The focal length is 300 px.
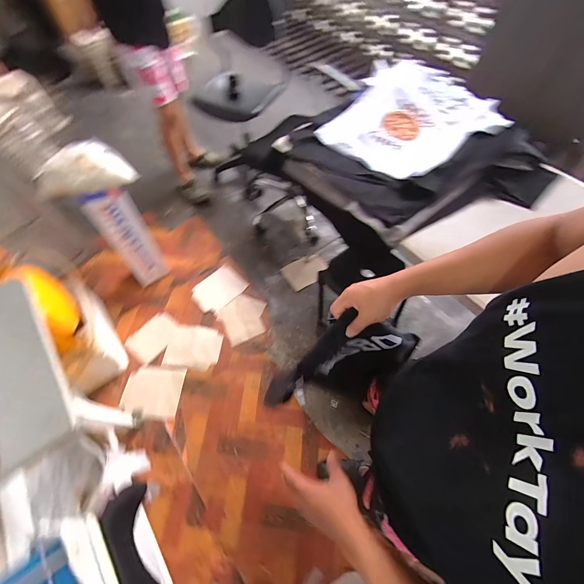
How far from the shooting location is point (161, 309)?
5.583ft

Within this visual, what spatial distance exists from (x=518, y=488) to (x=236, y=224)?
2.18 meters

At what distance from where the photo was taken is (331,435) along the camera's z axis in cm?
132.1

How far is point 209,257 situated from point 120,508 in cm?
169.4

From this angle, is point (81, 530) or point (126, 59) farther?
point (126, 59)

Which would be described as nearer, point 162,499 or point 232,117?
point 162,499

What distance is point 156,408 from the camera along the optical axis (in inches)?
55.14

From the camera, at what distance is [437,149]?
1.06m

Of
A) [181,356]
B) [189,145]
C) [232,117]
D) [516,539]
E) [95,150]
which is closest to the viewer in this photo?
[516,539]

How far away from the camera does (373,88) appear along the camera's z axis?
3.880ft

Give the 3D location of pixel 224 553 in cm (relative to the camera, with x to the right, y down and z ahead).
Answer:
(-26.1, 100.8, 113.1)

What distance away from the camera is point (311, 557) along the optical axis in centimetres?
111.3

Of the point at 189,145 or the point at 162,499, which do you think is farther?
the point at 189,145

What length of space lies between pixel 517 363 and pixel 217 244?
194.5cm

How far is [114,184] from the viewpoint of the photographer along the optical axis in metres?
1.23

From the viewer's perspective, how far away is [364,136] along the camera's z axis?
108.1 centimetres

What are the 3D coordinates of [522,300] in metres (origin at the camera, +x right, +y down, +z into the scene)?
(0.202, 0.008, 0.259)

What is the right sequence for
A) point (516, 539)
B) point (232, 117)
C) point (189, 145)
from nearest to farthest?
point (516, 539) → point (232, 117) → point (189, 145)

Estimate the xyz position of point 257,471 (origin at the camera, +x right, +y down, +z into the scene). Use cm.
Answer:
(-14.8, 77.2, 126.0)

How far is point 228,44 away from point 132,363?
218.7 centimetres

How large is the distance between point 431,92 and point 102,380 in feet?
6.04

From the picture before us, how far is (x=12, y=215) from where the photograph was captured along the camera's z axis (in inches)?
53.24

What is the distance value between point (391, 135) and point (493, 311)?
3.339 ft
